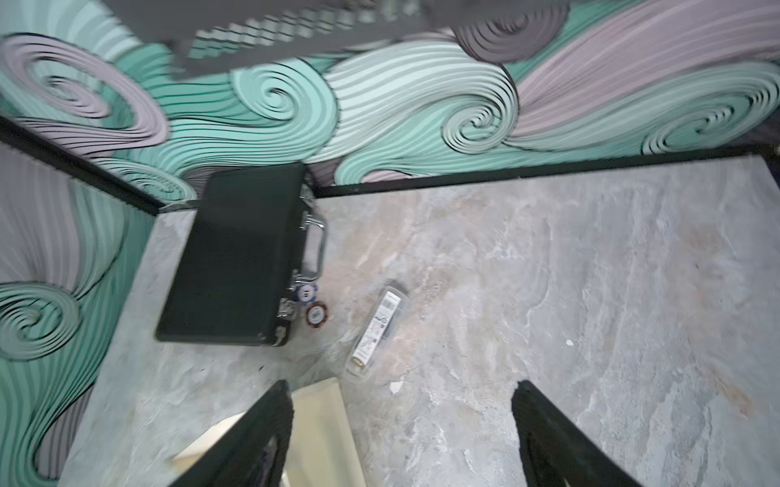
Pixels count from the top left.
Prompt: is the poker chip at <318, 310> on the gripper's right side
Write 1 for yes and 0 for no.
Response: 0

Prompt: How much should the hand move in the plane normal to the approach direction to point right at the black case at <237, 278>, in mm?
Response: Left: 260 mm; down: 160 mm.

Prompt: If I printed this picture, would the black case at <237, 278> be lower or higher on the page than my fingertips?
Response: Higher.

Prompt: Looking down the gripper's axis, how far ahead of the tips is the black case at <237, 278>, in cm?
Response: Around 30.6 cm.

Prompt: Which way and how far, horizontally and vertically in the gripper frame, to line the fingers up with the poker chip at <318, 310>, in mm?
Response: Left: 134 mm; down: 217 mm.

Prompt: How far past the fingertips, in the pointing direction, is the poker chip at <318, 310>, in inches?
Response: Around 11.9 in.

